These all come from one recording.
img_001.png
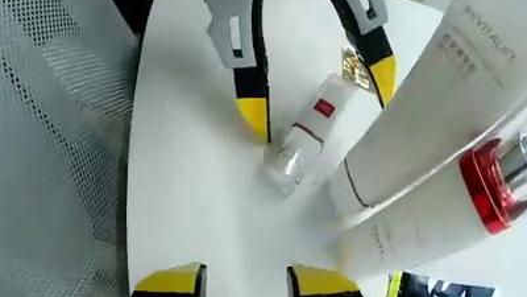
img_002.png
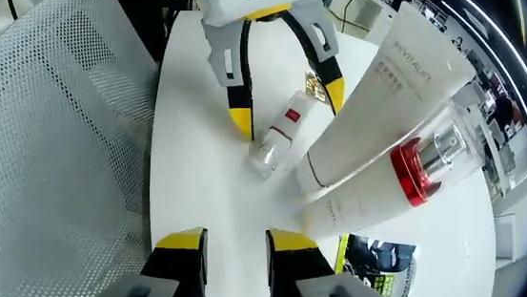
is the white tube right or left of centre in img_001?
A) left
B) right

B

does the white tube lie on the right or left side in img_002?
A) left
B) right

B

